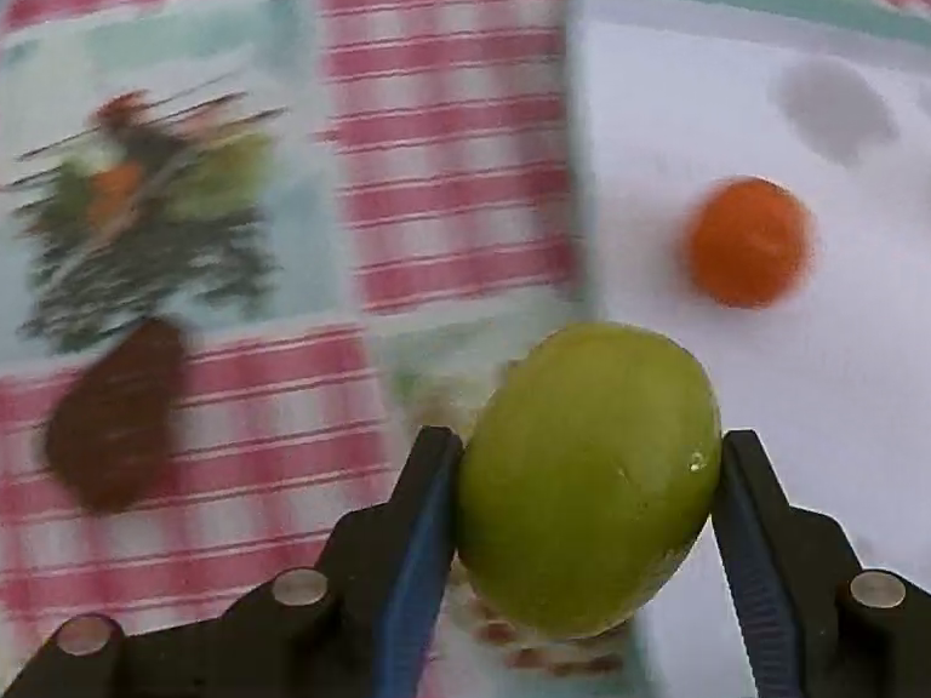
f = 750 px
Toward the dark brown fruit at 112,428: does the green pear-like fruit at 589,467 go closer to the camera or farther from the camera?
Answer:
Farther
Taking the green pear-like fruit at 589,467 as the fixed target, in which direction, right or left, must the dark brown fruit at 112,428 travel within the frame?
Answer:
Right
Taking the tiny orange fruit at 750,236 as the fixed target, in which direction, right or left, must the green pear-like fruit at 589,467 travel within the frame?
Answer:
Right
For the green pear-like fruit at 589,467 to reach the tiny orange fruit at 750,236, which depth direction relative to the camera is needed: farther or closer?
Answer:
Farther
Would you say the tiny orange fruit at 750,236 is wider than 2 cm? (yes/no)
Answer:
Yes
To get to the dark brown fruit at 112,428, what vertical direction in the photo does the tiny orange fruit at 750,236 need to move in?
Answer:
Down
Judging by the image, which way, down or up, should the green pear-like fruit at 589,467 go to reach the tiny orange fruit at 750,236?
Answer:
Up
